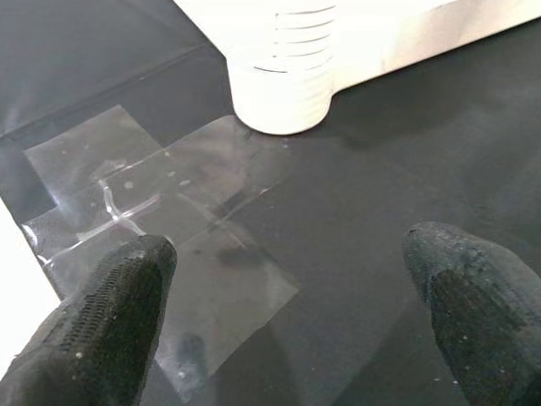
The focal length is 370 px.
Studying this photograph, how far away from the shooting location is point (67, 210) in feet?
0.707

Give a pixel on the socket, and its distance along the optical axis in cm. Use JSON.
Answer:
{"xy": [281, 97], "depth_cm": 21.9}

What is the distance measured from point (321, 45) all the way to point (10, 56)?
0.285 meters

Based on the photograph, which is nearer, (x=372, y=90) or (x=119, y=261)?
(x=119, y=261)

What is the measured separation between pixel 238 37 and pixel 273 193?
0.086 metres

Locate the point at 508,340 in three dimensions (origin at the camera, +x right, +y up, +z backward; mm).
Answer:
(40, -23, -62)

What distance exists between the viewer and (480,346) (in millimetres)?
70

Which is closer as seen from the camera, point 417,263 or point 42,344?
point 42,344

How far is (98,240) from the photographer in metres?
0.201

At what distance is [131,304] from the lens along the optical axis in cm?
7.2

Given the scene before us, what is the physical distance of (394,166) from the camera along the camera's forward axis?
22.5 centimetres

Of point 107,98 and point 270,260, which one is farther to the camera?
point 107,98

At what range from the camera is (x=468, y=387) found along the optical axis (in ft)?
0.250

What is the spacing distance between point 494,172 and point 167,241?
8.00 inches

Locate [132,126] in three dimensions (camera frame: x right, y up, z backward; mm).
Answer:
(-97, 54, -260)

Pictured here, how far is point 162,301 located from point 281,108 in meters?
0.164

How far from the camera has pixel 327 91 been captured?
23.0 cm

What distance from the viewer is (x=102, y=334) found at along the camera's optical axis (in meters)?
0.063
